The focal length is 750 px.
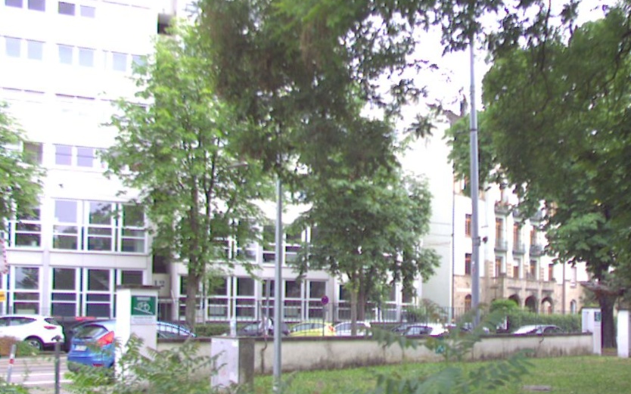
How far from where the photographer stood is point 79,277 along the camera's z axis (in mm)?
43804

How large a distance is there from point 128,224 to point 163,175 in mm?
14240

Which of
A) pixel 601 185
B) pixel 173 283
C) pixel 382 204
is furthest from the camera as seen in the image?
pixel 173 283

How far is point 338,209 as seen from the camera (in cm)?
2304

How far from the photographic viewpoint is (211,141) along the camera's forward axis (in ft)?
125

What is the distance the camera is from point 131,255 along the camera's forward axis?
44771 mm

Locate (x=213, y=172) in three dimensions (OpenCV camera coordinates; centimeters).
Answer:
(-545, -122, 4243)

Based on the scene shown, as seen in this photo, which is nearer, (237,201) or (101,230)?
(237,201)

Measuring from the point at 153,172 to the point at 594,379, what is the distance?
1059 inches

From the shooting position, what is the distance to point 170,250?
42.1 m

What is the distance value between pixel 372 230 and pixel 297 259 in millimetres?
29668

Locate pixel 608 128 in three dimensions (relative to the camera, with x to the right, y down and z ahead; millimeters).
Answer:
(4834, -1097, 12279)

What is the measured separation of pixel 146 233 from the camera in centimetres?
4161

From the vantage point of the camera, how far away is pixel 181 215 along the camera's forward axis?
4305 centimetres

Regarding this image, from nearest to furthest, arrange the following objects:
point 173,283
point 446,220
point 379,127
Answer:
point 379,127
point 173,283
point 446,220

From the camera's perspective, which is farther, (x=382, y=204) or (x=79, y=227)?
(x=79, y=227)

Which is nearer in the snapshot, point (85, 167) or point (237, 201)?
point (237, 201)

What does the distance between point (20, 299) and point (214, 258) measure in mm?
10703

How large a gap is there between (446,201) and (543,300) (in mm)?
16863

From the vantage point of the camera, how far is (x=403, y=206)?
2416 centimetres

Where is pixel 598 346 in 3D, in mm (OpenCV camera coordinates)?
(10176, 5184, 25991)

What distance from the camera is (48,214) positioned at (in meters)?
43.8

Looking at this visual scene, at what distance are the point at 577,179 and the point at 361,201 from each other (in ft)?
39.3
